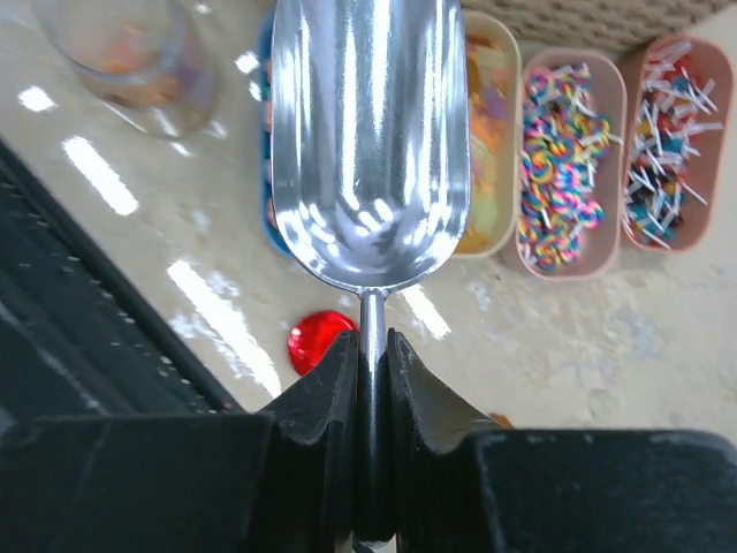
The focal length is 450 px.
- Where along the depth axis is the point at (x=324, y=110), counting from the camera?
- The camera is 12.8 cm from the point at (x=324, y=110).
- Not the pixel distance, the real one: how far is the point at (x=324, y=110) from the point at (x=198, y=126)?
- approx 26.1 cm
- Which is farther away in this picture, the point at (x=198, y=126) or the point at (x=372, y=133)?
- The point at (x=198, y=126), by depth.
